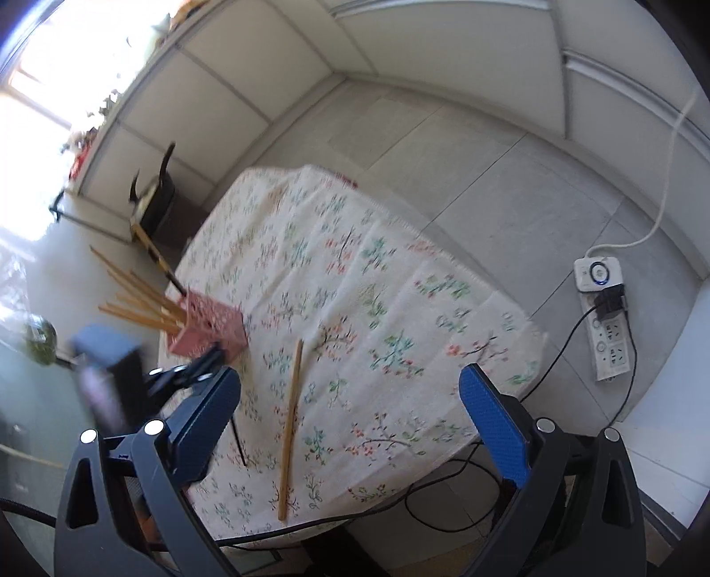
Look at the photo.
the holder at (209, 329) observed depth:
12.7 inches
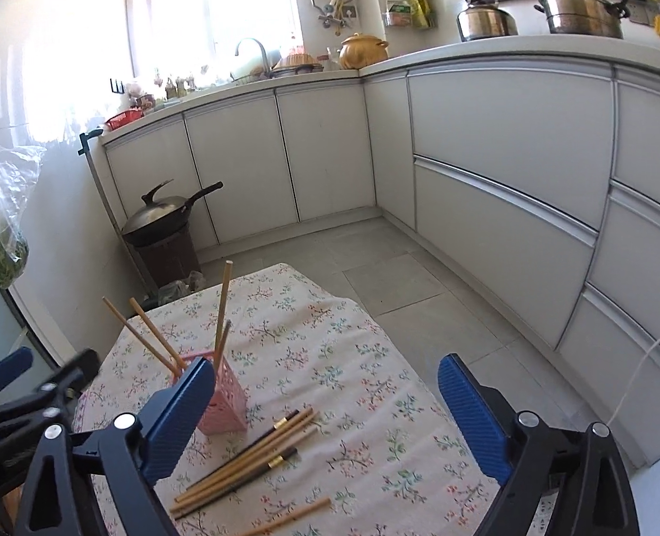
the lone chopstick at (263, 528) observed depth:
8.8 inches
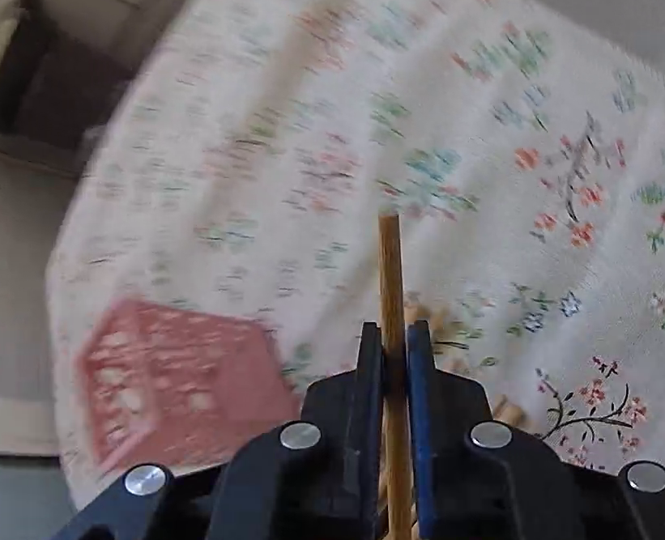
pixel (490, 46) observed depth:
9.4 inches
